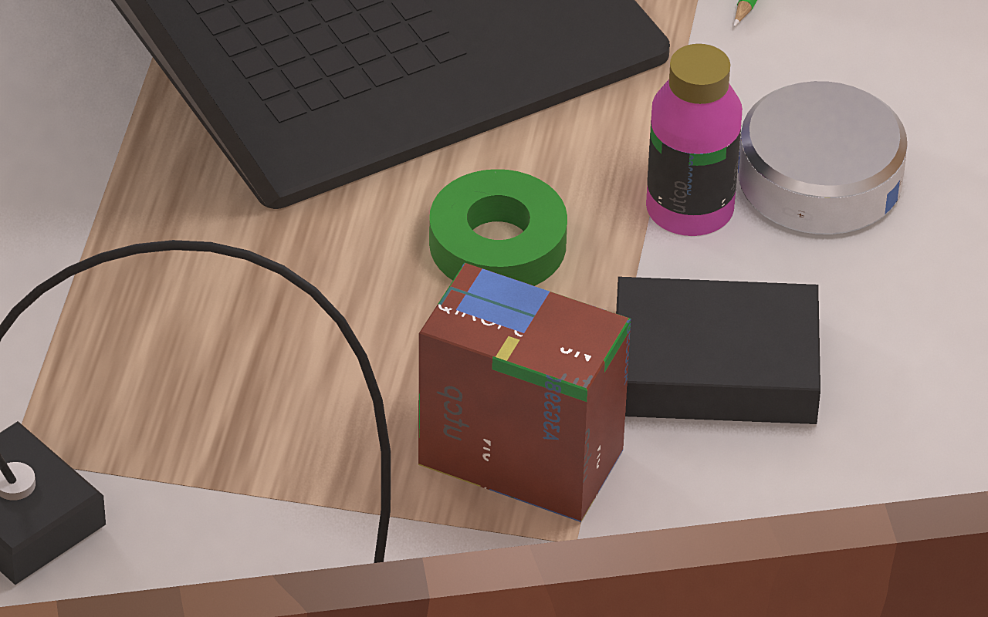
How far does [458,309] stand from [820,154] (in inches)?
10.09

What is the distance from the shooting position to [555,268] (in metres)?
2.06

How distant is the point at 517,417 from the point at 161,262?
24.4 cm

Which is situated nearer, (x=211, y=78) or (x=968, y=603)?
(x=968, y=603)

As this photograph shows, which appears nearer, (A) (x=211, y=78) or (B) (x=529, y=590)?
(B) (x=529, y=590)

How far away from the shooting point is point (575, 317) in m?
1.91

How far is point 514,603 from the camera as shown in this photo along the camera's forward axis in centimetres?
152.1

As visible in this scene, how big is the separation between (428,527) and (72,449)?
179 millimetres

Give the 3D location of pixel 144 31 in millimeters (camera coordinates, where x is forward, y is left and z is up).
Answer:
(1983, 170, 135)

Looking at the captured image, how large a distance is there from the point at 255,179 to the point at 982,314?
0.37 m

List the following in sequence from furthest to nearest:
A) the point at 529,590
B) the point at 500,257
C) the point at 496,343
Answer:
1. the point at 500,257
2. the point at 496,343
3. the point at 529,590

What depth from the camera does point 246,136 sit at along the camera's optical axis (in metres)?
2.10

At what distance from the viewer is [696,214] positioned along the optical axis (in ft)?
6.78

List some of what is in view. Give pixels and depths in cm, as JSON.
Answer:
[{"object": "can", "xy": [822, 157], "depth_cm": 206.9}, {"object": "bottle", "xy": [694, 144], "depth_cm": 203.1}]

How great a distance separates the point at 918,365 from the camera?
79.46 inches

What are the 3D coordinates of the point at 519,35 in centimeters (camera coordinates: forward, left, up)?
(216.2, -1.3, 14.5)

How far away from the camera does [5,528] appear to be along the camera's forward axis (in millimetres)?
1902

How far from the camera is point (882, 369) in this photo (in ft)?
6.62
